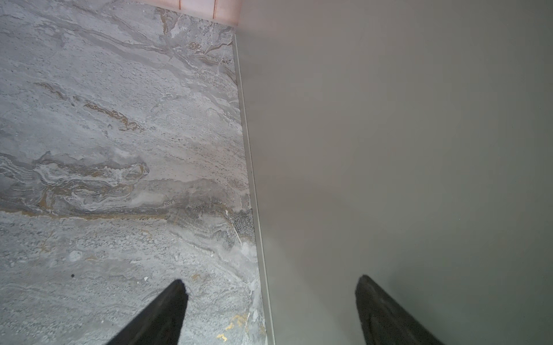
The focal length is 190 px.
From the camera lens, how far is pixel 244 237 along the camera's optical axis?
0.267 meters

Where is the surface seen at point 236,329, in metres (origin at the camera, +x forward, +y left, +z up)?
(0.229, 0.040, -0.168)

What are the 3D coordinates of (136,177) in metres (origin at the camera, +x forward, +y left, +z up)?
(0.241, 0.168, 0.001)

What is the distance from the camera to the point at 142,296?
207 millimetres

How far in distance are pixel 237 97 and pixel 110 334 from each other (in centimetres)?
32.9

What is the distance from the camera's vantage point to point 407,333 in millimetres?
61

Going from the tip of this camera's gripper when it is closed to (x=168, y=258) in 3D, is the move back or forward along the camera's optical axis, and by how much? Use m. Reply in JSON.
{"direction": "forward", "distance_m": 0.133}

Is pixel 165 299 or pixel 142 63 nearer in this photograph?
pixel 165 299

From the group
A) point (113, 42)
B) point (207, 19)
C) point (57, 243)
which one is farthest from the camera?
point (207, 19)

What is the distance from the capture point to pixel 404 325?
0.208 feet

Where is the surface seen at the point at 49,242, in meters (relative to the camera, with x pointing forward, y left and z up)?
(0.194, 0.223, -0.060)

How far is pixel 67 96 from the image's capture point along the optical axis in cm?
24.3

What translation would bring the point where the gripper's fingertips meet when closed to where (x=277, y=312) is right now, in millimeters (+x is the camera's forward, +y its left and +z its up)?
(125, -9, -91)

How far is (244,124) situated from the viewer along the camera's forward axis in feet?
1.034

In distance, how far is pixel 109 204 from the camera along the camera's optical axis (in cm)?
22.3

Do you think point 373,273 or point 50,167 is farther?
point 50,167

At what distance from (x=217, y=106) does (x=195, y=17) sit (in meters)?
0.187

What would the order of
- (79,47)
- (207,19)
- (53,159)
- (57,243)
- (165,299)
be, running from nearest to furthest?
(165,299), (57,243), (53,159), (79,47), (207,19)

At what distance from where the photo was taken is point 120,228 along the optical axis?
21.9cm

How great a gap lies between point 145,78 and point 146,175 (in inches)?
5.70

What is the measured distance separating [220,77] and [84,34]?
19.0 cm

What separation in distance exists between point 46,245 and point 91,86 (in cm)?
18.8

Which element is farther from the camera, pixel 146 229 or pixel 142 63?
pixel 142 63

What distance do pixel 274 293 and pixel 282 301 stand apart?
1.7 centimetres

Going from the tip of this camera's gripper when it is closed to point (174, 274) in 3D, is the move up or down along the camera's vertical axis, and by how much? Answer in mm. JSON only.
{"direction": "down", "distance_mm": 54}

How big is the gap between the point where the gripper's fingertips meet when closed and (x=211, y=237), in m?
0.176

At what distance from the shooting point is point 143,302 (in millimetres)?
206
